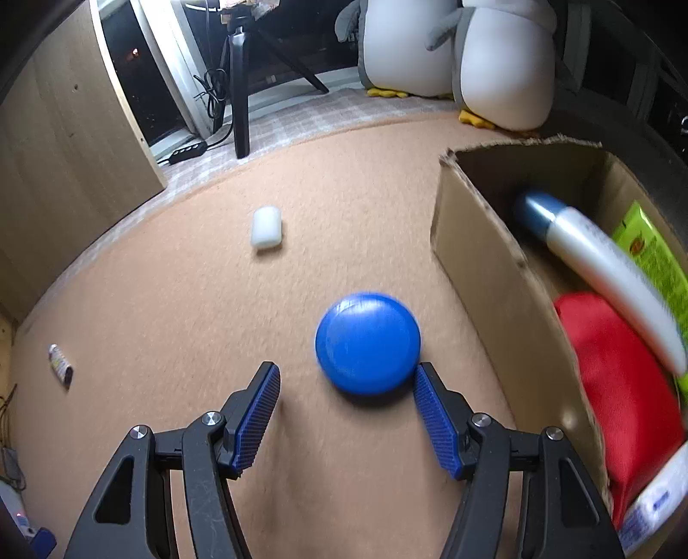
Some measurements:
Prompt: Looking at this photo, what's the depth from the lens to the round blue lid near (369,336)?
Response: That's 4.8 in.

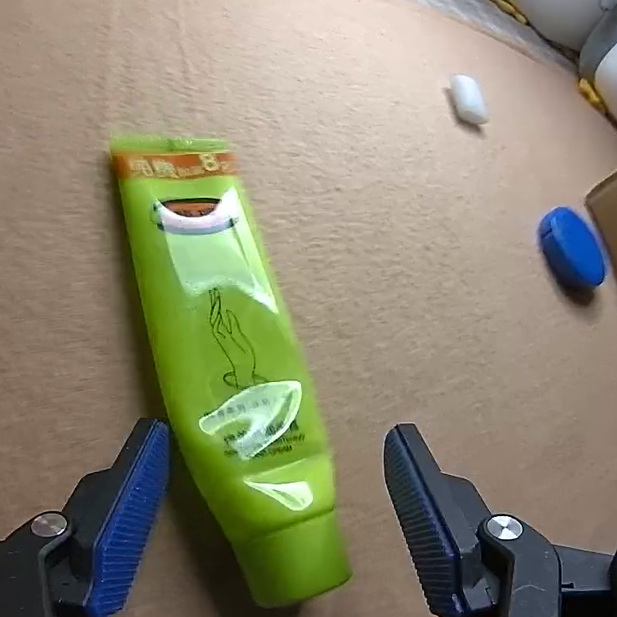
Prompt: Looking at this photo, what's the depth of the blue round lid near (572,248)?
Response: That's 9.0 in.

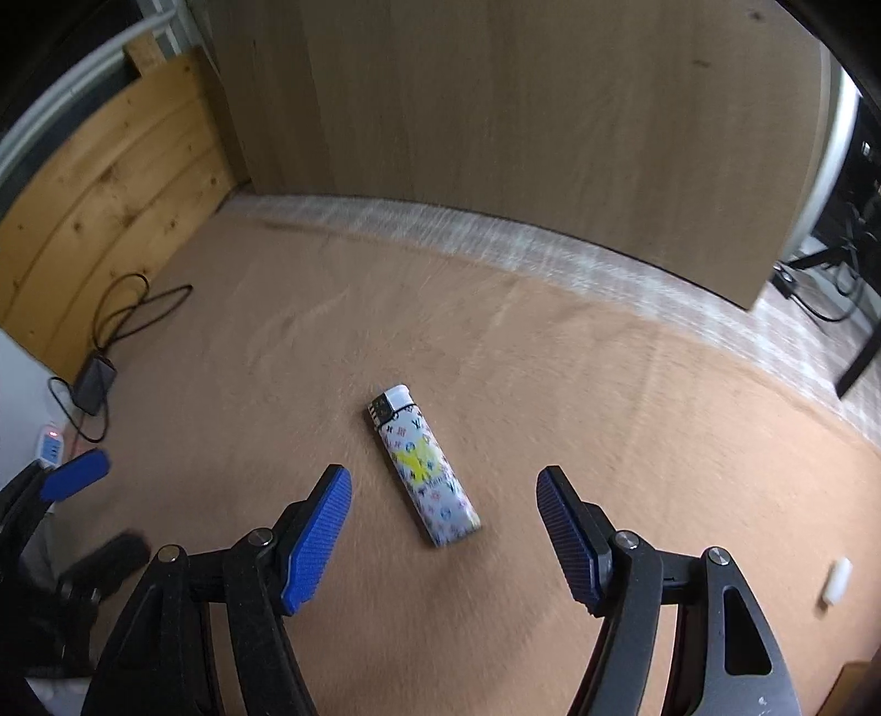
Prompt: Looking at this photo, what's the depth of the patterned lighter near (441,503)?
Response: That's 5.7 in.

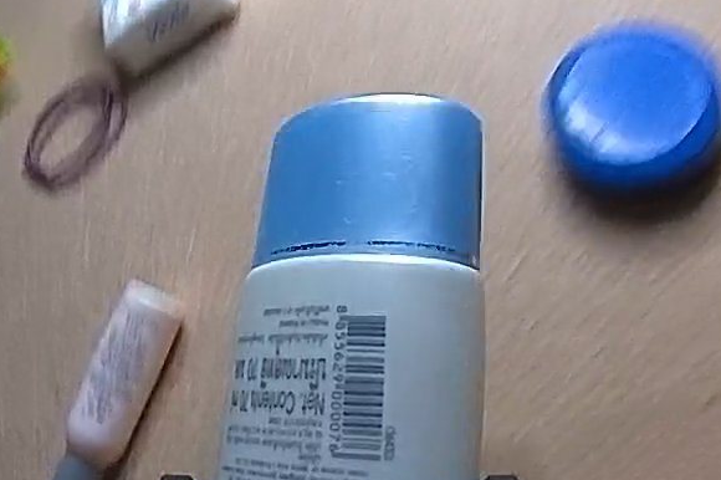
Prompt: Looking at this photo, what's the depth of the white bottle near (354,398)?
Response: That's 4.4 in.

